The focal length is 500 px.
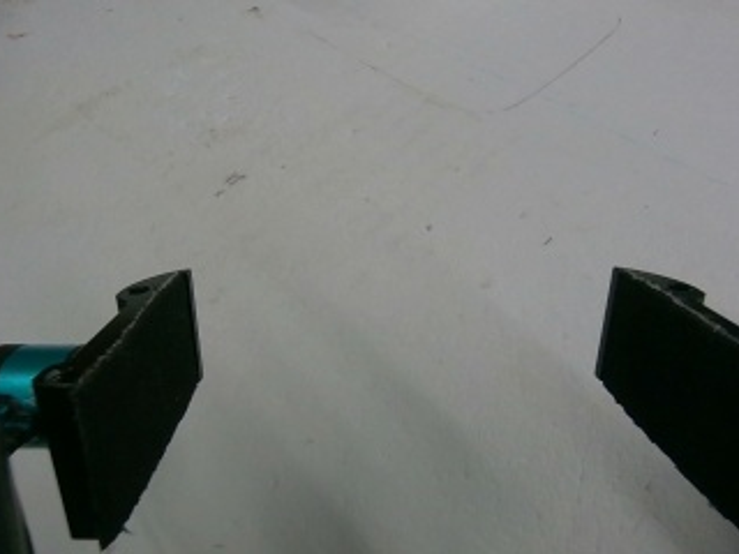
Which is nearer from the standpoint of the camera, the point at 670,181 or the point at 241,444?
the point at 241,444

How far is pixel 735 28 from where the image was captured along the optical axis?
0.281 meters

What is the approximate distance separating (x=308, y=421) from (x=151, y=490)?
0.047 meters

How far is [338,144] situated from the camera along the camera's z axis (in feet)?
0.724

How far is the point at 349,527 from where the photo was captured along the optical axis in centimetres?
13.2

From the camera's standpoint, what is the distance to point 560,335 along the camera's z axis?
0.548 ft

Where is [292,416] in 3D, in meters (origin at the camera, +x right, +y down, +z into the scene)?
(-0.023, 0.042, 0.150)

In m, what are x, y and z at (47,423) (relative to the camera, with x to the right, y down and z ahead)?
(-0.041, 0.019, 0.062)

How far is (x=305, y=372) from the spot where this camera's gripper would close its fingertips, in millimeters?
56

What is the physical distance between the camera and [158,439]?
0.265ft

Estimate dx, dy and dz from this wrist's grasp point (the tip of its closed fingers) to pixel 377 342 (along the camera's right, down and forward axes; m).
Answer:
(-0.001, 0.015, 0.052)

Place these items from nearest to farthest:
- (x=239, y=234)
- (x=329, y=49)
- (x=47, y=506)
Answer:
(x=47, y=506) < (x=239, y=234) < (x=329, y=49)

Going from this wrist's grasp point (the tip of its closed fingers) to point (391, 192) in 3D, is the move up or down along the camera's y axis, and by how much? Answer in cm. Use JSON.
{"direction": "up", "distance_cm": 4.0}

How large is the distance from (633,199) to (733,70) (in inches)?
4.68

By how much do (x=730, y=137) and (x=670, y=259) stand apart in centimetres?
8.5

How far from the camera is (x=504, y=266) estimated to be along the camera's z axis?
18.3cm

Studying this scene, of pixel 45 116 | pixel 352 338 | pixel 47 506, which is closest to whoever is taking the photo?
pixel 47 506

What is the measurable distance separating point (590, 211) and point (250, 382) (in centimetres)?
14.4

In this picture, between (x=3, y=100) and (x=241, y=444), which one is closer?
(x=241, y=444)

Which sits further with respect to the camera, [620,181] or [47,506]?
[620,181]

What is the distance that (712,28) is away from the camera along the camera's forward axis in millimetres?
282

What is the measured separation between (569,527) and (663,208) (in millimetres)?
131

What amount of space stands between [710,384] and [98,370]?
0.290 feet

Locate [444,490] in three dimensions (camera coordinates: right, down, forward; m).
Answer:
(0.020, 0.059, 0.139)

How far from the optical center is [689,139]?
0.226 m

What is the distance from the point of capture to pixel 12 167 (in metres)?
0.210

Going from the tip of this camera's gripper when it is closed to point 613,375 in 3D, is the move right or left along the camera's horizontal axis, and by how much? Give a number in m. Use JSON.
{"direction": "right", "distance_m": 0.044}
